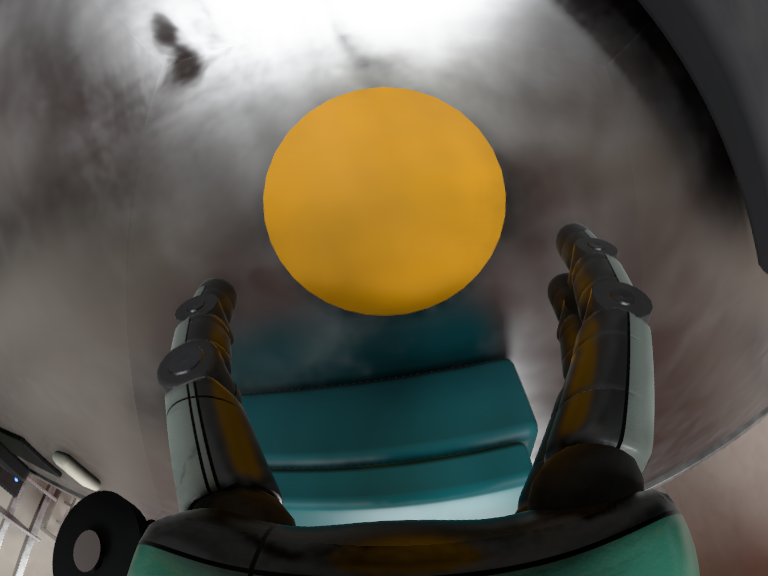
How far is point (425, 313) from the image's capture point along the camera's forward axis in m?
0.174

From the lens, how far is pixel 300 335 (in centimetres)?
18.1

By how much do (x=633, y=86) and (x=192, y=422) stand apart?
210 millimetres

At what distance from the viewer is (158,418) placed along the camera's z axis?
0.239 metres

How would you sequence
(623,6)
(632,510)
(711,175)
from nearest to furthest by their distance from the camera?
(632,510) → (623,6) → (711,175)

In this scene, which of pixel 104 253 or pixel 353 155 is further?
pixel 104 253

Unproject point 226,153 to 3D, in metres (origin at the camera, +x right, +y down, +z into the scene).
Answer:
(-0.070, -0.060, 0.126)

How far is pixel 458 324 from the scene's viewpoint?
178mm

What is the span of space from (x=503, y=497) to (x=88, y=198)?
274 mm

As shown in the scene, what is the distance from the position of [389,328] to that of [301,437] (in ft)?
0.261

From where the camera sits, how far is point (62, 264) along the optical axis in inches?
5.94

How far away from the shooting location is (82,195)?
128mm

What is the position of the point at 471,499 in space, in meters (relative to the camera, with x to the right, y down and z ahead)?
(0.041, 0.098, 0.127)

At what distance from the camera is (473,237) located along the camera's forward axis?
13.7 cm

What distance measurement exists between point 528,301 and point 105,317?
0.280 metres

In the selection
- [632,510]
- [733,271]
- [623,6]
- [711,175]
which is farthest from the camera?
[733,271]

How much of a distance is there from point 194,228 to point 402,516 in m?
0.178

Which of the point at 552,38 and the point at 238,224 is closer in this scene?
the point at 552,38

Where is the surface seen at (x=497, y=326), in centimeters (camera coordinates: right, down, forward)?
(6.5, 2.2, 18.0)

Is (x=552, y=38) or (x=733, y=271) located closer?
(x=552, y=38)

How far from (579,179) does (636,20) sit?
0.093 metres

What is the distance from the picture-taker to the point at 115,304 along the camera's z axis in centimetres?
16.9

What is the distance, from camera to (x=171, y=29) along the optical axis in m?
0.091
